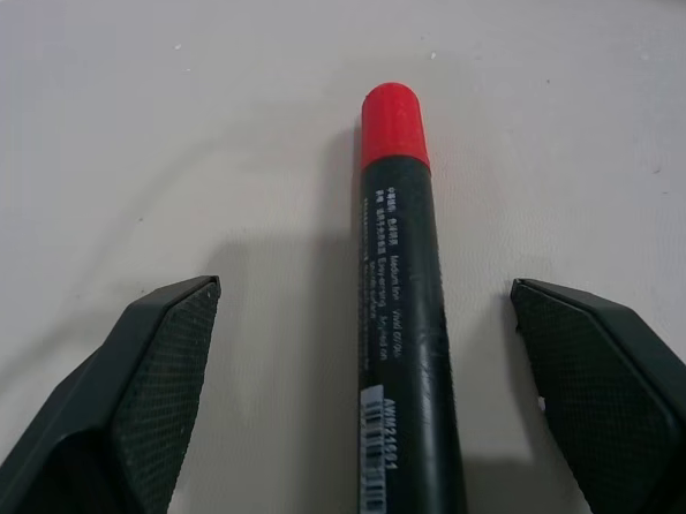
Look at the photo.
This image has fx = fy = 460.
sensor-to-barrel seen at column 400, row 320 distance (centimetres) = 8.5
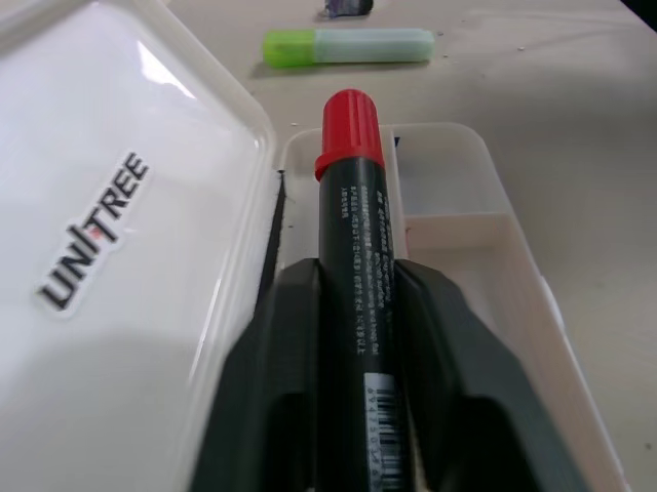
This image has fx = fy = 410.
sensor-to-pixel column 49, row 333 distance (centimetres) = 7.7
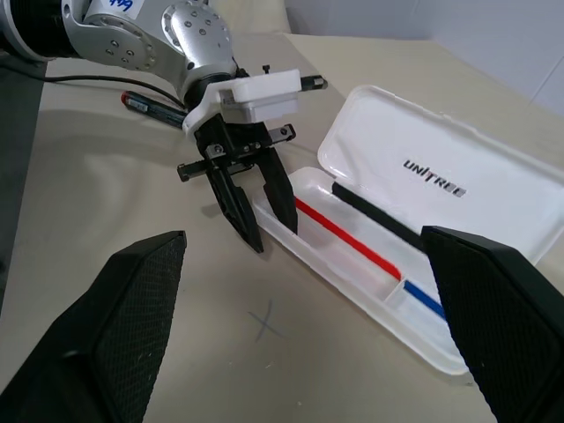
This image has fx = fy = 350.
sensor-to-pixel column 233, row 317 distance (centimetres) = 23.3
